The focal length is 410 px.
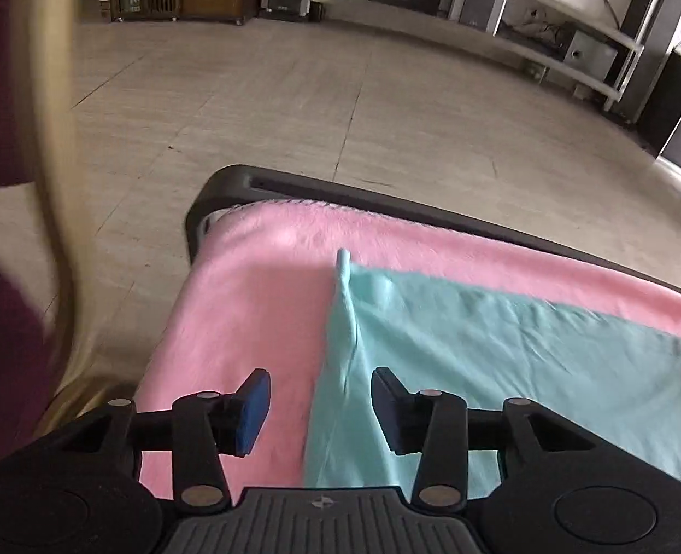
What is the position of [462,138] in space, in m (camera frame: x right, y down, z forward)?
(0.396, -0.445, 1.213)

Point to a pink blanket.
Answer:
(255, 300)

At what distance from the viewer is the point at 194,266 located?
0.262 metres

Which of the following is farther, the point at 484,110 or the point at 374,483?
the point at 484,110

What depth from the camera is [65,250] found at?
7.47 inches

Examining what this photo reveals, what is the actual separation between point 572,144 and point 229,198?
62.41 inches

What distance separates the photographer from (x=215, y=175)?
0.344 m

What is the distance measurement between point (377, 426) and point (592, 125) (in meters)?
2.078

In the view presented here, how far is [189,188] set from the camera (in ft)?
2.816

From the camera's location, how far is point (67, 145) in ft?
0.543

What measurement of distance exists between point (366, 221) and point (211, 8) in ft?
6.128

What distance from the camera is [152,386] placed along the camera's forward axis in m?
0.203

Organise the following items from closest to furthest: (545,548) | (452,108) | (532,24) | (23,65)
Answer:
(545,548) < (23,65) < (452,108) < (532,24)

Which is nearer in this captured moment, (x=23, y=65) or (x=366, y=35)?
(x=23, y=65)

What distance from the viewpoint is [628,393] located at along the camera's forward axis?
0.815ft

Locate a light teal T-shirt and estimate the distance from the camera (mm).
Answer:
(512,360), 250 mm

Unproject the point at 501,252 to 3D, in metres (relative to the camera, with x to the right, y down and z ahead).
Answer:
(0.131, -0.020, 0.312)

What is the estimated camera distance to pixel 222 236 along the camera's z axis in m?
0.278

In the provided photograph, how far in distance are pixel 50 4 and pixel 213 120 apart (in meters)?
1.016
